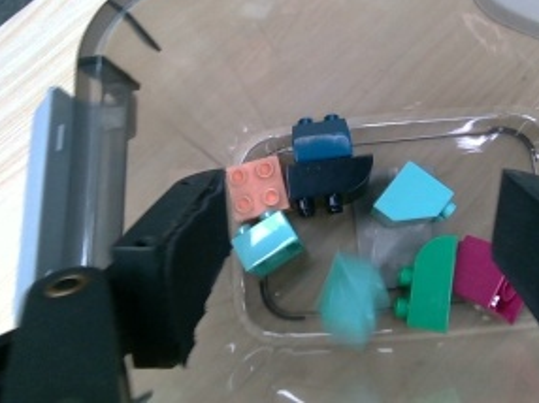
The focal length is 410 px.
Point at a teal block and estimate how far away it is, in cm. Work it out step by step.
Location: (415, 200)
Opposite edges: (390, 185), (436, 219)
Size in pixels = √((436 − 390)² + (219 − 185)²) = 57 px
True size ≈ 2.9 cm
Depth = focal length × true size / size in pixels = 410 × 2.9 / 57 = 20.9 cm
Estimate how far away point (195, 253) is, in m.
0.08
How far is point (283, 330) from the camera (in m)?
0.23
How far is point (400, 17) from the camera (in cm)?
28.1
